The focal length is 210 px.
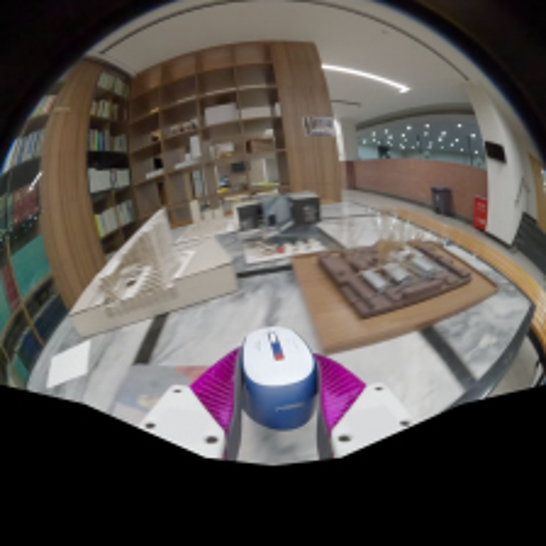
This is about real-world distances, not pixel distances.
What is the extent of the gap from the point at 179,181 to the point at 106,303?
305.2cm

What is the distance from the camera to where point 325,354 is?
1.116 feet

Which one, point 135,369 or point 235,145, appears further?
point 235,145

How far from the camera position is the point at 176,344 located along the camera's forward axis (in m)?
0.404

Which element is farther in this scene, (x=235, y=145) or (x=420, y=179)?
(x=420, y=179)

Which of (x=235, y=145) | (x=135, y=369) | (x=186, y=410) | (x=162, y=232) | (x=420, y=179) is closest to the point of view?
(x=186, y=410)

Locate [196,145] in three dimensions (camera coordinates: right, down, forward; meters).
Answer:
(-0.992, -1.640, 2.254)

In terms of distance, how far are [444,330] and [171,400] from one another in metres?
0.473

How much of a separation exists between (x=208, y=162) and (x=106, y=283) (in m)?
2.482

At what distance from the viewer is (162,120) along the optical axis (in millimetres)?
2069

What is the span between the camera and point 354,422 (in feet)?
0.227

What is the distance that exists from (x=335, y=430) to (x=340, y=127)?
8702mm

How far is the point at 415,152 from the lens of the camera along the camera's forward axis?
491.6 centimetres

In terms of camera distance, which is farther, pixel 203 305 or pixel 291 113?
pixel 291 113

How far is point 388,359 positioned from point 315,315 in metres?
0.178

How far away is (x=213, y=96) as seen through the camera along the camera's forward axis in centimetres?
202.8

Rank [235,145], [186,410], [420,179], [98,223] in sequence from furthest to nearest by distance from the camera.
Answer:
1. [420,179]
2. [235,145]
3. [98,223]
4. [186,410]

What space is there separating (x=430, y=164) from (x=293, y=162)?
3846 mm

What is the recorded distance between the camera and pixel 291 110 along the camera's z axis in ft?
7.173

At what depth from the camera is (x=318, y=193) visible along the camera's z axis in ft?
8.764

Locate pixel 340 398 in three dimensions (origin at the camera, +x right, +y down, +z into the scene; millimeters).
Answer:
(34, 65, 92)

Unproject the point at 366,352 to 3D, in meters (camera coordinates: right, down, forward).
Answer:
(0.164, 0.140, 0.330)

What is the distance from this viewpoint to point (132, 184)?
2.272m
